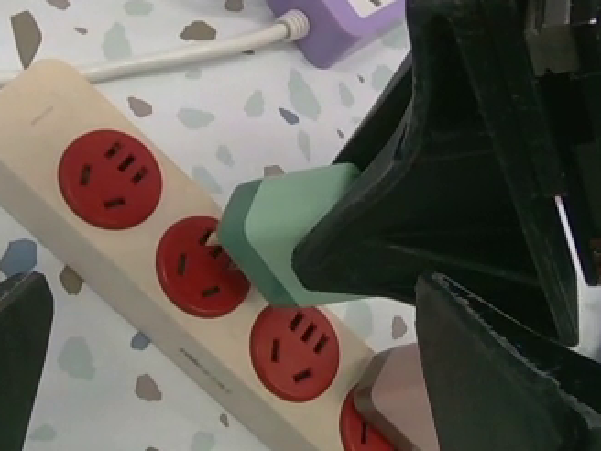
Query: Between the spot at (350, 193) and the spot at (565, 65), what's closest to the camera?
Result: the spot at (565, 65)
Query: Could you estimate how much farther the spot at (308, 151) is from the camera than the spot at (457, 428)?
Result: 0.209 m
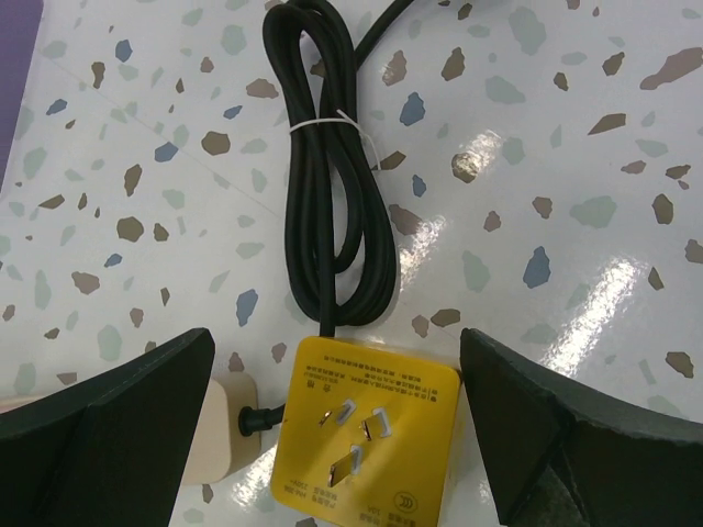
Query: Between the spot at (581, 484) and the spot at (475, 201), what's closest to the camera?
Result: the spot at (581, 484)
Query: Could you estimate how much farther the spot at (222, 338) is from the camera than the spot at (475, 379)?
Result: 0.095 m
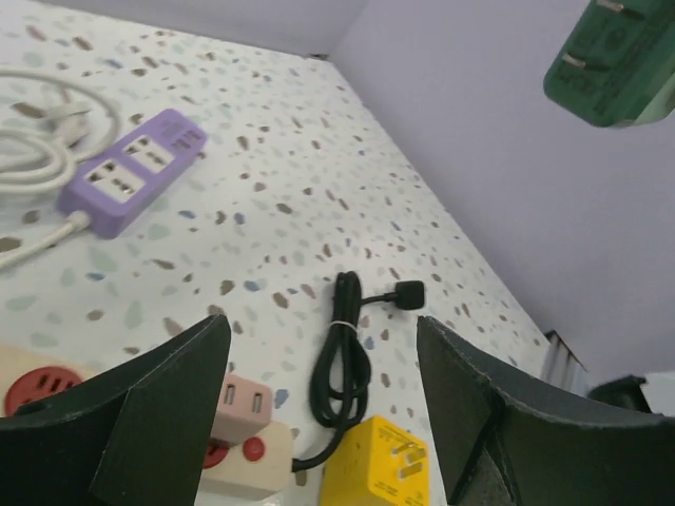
Query: Between the spot at (99, 19) and the spot at (72, 477), what's closest to the camera?
Result: the spot at (72, 477)
Query: Could you estimate how much farther the spot at (22, 85) is from the camera than the spot at (521, 411)?
Result: 0.286 m
